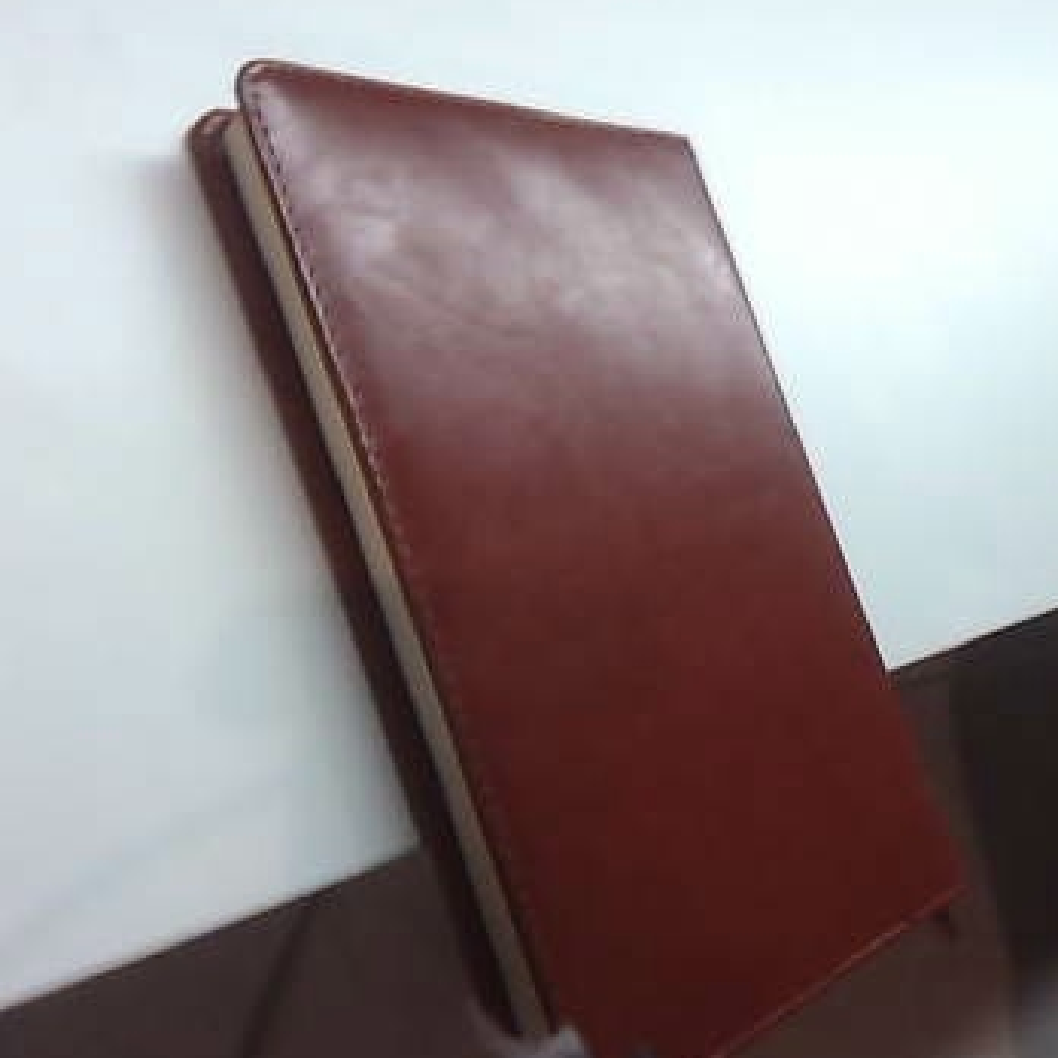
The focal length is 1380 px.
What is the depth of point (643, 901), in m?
0.272
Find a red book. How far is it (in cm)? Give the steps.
Pixel: (615, 576)
Endpoints: (457, 99), (765, 1024)
Apparent size = √((765 - 457)² + (1024 - 99)²) = 975 px
Physical size ≈ 21.3 cm
Distance from the camera = focal length × physical size / apparent size = 1380 × 21.3 / 975 = 30.1 cm
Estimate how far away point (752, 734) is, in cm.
31.4
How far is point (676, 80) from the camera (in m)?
0.425
